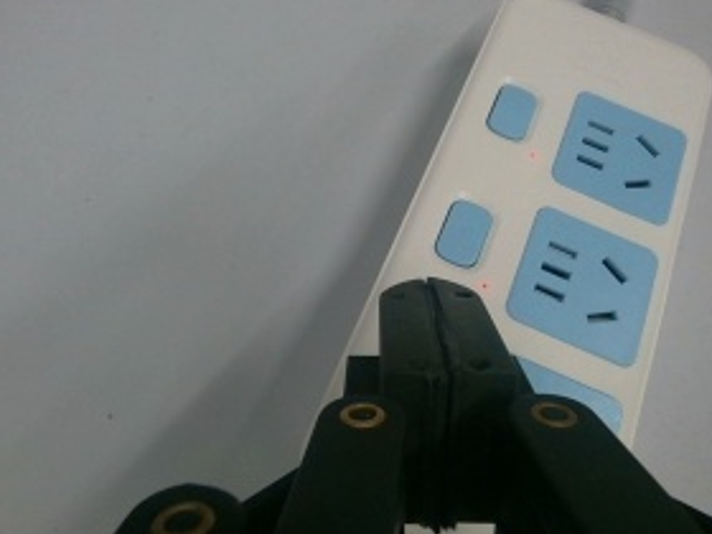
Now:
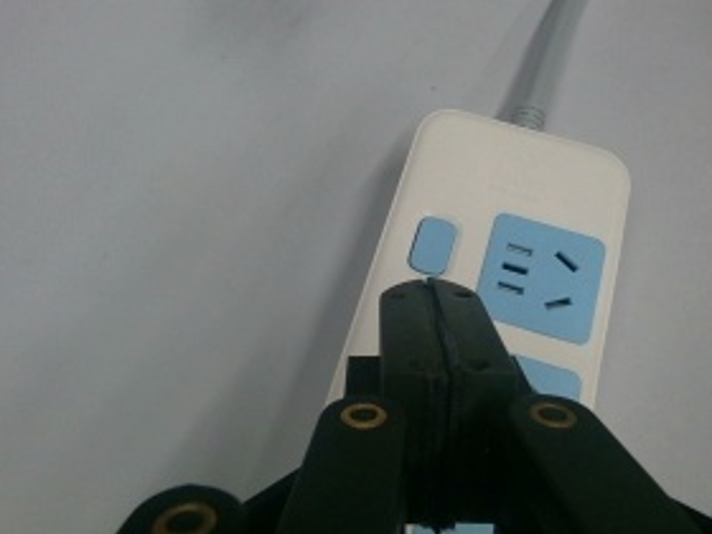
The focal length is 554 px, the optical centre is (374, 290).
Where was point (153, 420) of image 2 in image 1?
[187, 268]
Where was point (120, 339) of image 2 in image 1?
[159, 183]
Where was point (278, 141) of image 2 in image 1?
[343, 15]
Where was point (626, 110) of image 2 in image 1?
[696, 38]
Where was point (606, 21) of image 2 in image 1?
out of view
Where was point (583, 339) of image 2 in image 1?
[661, 221]
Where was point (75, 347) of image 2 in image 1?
[108, 184]
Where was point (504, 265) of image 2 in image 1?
[585, 141]
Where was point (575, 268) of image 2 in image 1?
[656, 153]
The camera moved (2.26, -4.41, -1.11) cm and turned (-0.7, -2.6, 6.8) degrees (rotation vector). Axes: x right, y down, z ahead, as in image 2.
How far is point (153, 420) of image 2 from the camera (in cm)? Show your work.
In image 1: (187, 268)
Lens distortion: small
Corrected for the turn = (187, 268) rotated by (0.7, 2.6, -6.8) degrees = (213, 282)
Shift in y = 282 - 420 = -138 px
Pixels from centre = 282 - 290 = -8 px
Depth = (focal length * move down - pixels from centre * move ahead) / shift = (554 * (-4.41) - (-8) * (-1.11)) / (-138) = (-2443.14 - 8.88) / (-138) = -2452.02 / (-138) = 17.8 cm
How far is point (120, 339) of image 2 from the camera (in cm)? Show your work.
In image 1: (159, 183)
Lens distortion: small
Corrected for the turn = (159, 183) rotated by (0.7, 2.6, -6.8) degrees = (176, 202)
Shift in y = 202 - 339 = -137 px
Pixels from centre = 202 - 290 = -88 px
Depth = (focal length * move down - pixels from centre * move ahead) / shift = (554 * (-4.41) - (-88) * (-1.11)) / (-137) = (-2443.14 - 97.68) / (-137) = -2540.82 / (-137) = 18.5 cm
